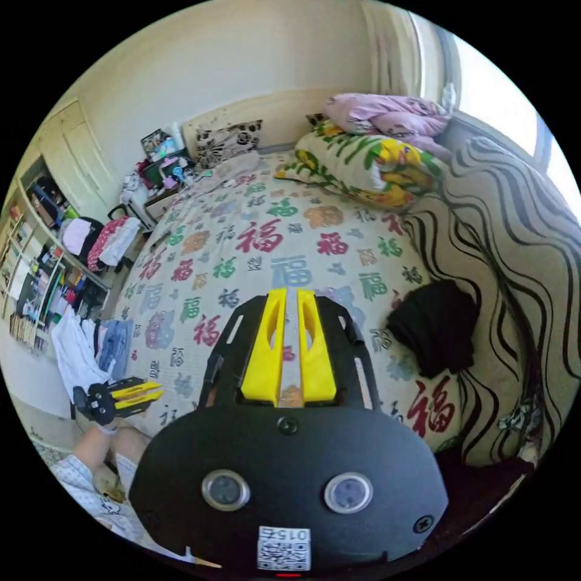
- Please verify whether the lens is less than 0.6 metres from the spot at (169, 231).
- No
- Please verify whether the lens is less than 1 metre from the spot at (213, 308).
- Yes
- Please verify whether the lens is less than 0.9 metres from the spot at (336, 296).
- Yes
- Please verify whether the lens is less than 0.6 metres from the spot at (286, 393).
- Yes
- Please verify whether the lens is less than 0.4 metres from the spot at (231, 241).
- No
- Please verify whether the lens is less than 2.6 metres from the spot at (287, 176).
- Yes
